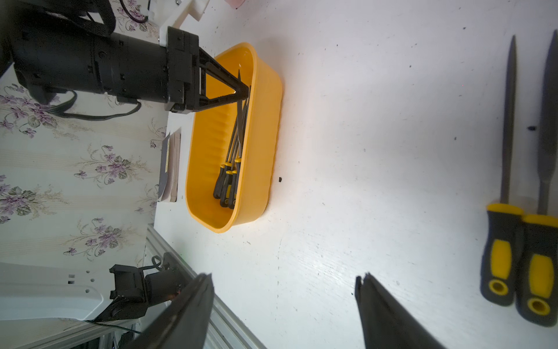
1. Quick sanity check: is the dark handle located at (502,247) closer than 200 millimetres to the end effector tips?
yes
